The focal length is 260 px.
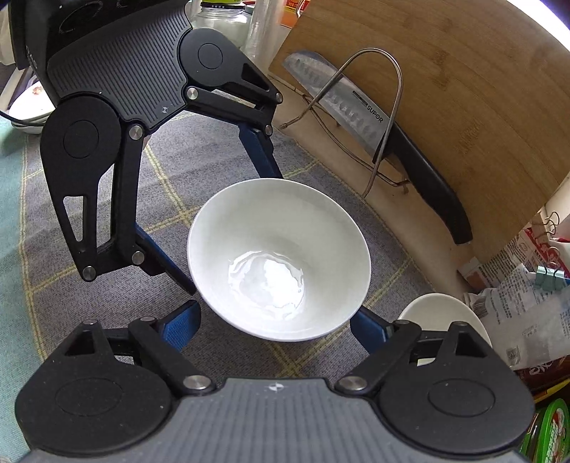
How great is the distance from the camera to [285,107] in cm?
34.8

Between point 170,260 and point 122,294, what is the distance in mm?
61

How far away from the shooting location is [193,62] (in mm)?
115

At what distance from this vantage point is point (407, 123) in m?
0.21

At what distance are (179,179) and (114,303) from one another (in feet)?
0.41

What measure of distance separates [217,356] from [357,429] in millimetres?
133

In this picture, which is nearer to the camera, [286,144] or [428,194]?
[428,194]

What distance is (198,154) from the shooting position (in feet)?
0.82

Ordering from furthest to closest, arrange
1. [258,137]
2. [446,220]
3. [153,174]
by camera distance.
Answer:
[153,174] > [446,220] > [258,137]

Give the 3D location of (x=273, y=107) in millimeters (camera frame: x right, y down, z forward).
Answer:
(-1, -94, 166)

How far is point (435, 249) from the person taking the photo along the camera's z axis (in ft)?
0.84

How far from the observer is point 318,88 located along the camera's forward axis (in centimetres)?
25.8

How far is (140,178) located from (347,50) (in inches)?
9.90

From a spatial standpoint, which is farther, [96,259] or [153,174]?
[153,174]

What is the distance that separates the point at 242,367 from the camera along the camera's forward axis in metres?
0.15

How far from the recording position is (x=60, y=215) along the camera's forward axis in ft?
0.28

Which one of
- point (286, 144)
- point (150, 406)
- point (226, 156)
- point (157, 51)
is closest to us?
point (150, 406)

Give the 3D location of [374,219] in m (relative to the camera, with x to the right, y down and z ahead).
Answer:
(0.100, -0.025, 0.253)

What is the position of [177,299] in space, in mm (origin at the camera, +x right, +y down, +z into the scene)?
(-66, 38, 170)

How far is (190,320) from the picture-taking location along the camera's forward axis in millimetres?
119

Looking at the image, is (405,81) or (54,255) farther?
(405,81)

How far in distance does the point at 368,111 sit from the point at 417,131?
0.169ft
